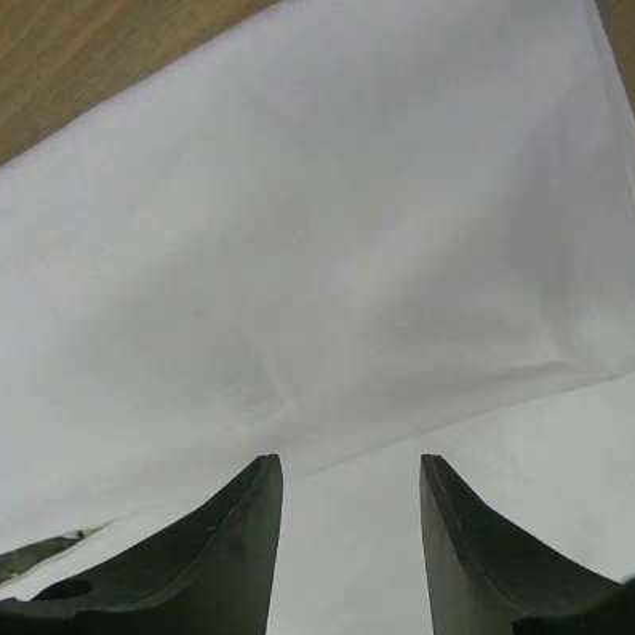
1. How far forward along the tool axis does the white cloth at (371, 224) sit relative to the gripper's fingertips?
around 0.080m
